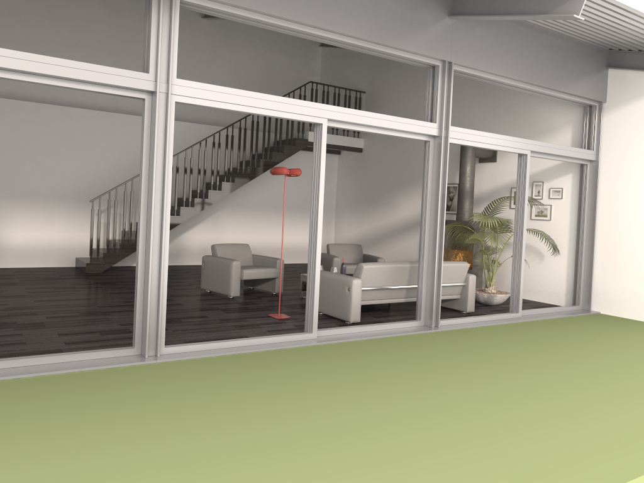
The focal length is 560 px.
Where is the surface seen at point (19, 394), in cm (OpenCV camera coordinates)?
(-200, 115, 368)

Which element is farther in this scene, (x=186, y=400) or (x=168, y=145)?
(x=168, y=145)

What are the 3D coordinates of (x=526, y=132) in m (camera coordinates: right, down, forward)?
(3.40, -1.45, 9.26)

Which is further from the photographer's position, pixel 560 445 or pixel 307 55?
pixel 307 55

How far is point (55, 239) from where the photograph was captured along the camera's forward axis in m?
10.4

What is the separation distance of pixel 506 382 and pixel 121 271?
7.75 m

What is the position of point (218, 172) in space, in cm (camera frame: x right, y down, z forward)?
(-205, -94, 1105)

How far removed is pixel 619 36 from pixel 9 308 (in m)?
8.04

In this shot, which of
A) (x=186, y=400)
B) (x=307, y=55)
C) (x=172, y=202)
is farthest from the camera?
(x=307, y=55)

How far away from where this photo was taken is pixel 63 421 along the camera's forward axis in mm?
3268

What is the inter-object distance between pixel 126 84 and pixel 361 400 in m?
3.03

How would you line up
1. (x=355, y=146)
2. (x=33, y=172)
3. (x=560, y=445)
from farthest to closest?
(x=355, y=146), (x=33, y=172), (x=560, y=445)

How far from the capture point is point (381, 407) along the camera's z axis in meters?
3.77

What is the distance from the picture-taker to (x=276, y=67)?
13891mm

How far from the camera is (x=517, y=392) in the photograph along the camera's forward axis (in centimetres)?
422

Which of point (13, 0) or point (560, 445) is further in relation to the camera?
point (13, 0)

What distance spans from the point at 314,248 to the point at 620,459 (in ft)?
10.4

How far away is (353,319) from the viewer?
6419 mm

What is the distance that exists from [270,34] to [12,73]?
33.9 ft

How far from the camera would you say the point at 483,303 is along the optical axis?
27.5ft

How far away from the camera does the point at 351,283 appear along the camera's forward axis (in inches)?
252

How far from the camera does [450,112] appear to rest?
6402mm

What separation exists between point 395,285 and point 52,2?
915 cm
